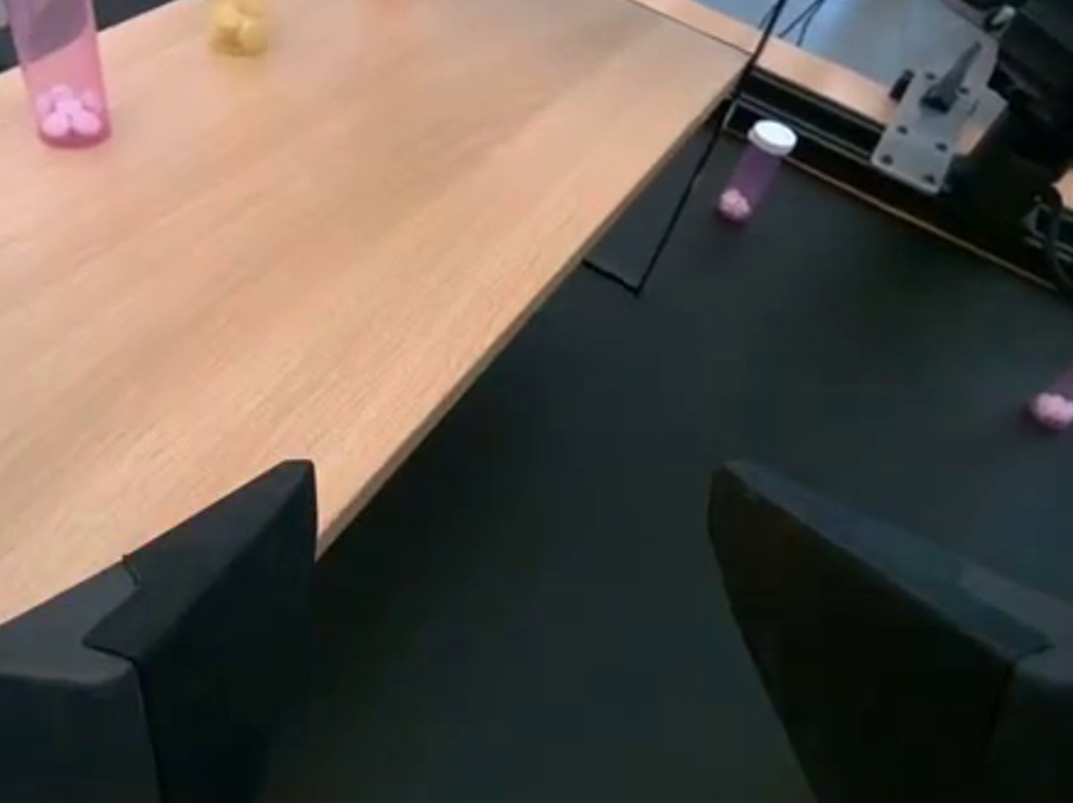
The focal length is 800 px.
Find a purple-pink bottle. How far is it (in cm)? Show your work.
Pixel: (774, 138)
Endpoints: (732, 219), (779, 124)
Apparent size = sqrt((779 - 732)^2 + (219 - 124)^2) = 106 px
Actual size: about 6.5 cm
Distance = focal length * actual size / apparent size = 800 * 6.5 / 106 = 49.1 cm
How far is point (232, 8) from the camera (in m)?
0.290
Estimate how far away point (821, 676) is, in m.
0.079
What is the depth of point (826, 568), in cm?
7.8
